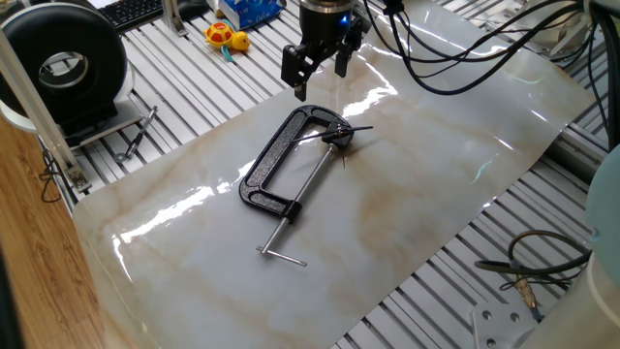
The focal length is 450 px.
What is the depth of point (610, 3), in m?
0.353
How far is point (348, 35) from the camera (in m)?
0.724
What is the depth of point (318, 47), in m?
0.660
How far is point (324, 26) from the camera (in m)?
0.615
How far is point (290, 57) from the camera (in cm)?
64.3
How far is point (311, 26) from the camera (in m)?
0.622
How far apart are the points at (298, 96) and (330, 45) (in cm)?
9.3
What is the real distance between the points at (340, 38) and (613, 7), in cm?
38.9
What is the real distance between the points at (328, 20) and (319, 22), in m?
0.014
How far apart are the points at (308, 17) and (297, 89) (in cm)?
11.8
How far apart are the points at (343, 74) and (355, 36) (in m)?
0.069
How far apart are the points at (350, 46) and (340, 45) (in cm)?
5.3
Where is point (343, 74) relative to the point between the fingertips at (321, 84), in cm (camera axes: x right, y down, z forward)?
3.8, -2.0, 0.9
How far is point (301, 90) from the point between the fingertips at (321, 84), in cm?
5.3
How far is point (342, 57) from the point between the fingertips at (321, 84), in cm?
5.6
